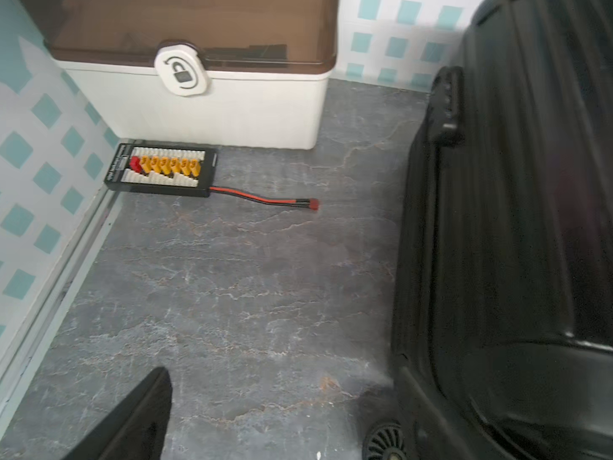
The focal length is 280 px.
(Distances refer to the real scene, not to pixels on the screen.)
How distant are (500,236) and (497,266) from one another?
0.017m

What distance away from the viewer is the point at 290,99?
330 mm

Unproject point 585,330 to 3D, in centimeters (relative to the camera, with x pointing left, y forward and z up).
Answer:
(-11.0, 12.5, -3.8)

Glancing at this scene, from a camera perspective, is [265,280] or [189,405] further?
[265,280]

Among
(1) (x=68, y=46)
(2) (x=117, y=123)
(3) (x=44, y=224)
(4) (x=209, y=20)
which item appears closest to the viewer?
(4) (x=209, y=20)

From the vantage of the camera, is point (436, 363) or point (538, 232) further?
point (436, 363)

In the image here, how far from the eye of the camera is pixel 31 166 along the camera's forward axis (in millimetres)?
307

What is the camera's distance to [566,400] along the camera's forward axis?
0.125 m

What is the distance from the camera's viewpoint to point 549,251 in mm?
146

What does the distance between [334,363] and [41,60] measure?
0.463 m

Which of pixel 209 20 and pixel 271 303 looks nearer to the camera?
pixel 209 20

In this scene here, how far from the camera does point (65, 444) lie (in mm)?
250

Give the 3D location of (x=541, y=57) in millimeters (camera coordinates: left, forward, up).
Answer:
(-150, 196, 104)

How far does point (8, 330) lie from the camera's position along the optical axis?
0.305 meters

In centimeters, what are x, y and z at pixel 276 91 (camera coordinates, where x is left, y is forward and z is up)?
(3.6, 32.1, 14.8)

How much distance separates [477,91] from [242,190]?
0.897 feet

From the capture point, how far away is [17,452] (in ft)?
0.797

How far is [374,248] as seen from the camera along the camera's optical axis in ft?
1.208

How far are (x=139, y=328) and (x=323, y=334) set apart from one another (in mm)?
205

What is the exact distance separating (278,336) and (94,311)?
21.3 centimetres

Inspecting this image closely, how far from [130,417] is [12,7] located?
417mm

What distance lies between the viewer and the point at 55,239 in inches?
13.65

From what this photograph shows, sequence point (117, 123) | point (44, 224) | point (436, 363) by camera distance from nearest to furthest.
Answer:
point (436, 363) < point (44, 224) < point (117, 123)
